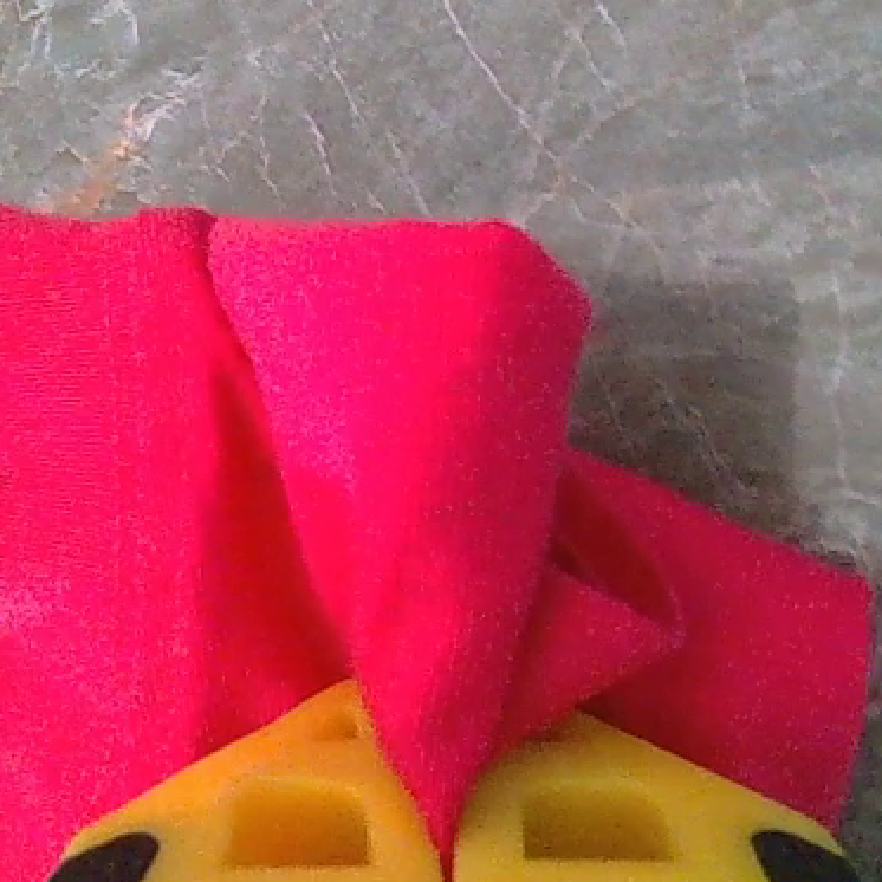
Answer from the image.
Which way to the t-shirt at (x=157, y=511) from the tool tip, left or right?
Left.
